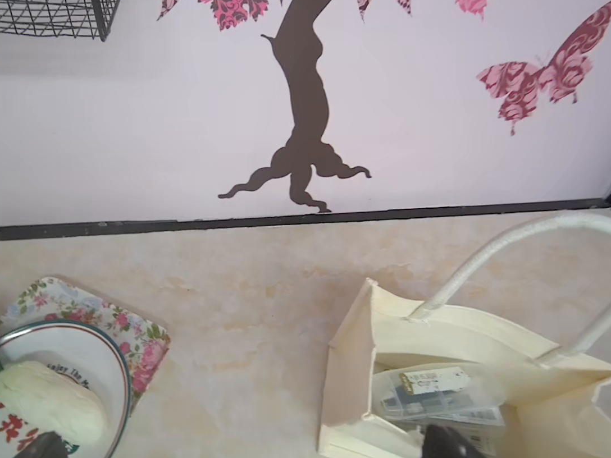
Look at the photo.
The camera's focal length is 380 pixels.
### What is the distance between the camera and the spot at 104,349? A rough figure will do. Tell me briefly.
Relative to the camera, the spot at 104,349 sits at a depth of 16in.

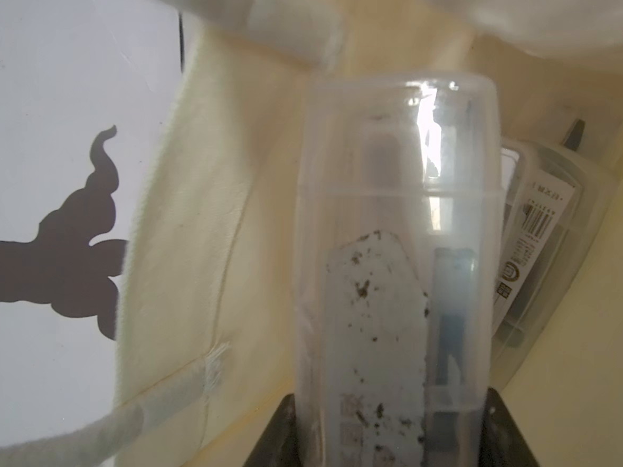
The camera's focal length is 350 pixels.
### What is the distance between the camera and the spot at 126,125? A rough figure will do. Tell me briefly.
Relative to the camera, the spot at 126,125 sits at a depth of 15in.

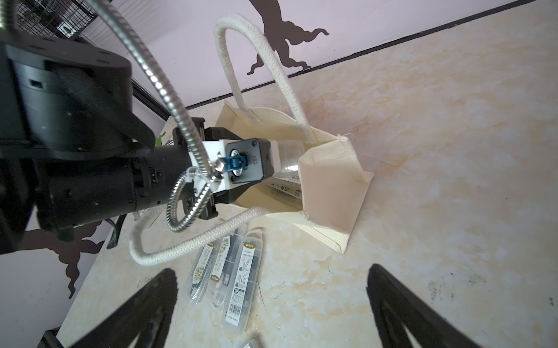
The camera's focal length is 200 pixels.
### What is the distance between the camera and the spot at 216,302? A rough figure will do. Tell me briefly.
Relative to the camera, the spot at 216,302 sits at a depth of 13in.

